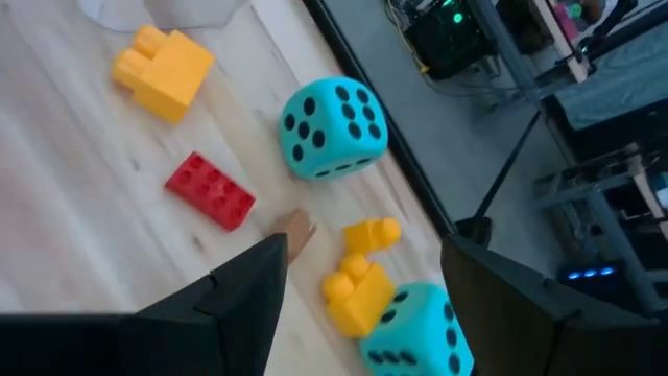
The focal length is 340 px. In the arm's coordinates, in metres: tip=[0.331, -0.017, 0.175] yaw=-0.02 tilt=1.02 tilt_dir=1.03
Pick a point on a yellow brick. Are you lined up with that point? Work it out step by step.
Yellow brick: at (358, 301)
Going straight down, the gripper lands at: (182, 309)
Error right in the picture ≈ 0.146 m
Error up in the picture ≈ 0.017 m
Picture right, in the arm's axes = (cos(yaw), sin(yaw)) = (cos(-0.02), sin(-0.02)) = (1.000, -0.020)
Picture up, in the arm's axes = (-sin(yaw), cos(yaw)) = (0.020, 1.000)
Move = error right · picture right + error up · picture up = 0.146 · (1.000, -0.020) + 0.017 · (0.020, 1.000) = (0.146, 0.014) m
Target = tip + move = (0.331, -0.017) + (0.146, 0.014) = (0.477, -0.003) m
Distance to move = √(0.146² + 0.014²) = 0.147 m
Lined up (within 0.02 m)? 0.147 ≥ 0.02, so no
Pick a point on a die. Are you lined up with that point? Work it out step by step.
Die: at (332, 126)
Going straight down, the gripper lands at: (182, 309)
Error right in the picture ≈ 0.076 m
Error up in the picture ≈ 0.154 m
Picture right, in the arm's axes = (cos(yaw), sin(yaw)) = (cos(-0.02), sin(-0.02)) = (1.000, -0.020)
Picture up, in the arm's axes = (-sin(yaw), cos(yaw)) = (0.020, 1.000)
Move = error right · picture right + error up · picture up = 0.076 · (1.000, -0.020) + 0.154 · (0.020, 1.000) = (0.079, 0.152) m
Target = tip + move = (0.331, -0.017) + (0.079, 0.152) = (0.410, 0.135) m
Distance to move = √(0.079² + 0.152²) = 0.171 m
Lined up (within 0.02 m)? 0.171 ≥ 0.02, so no
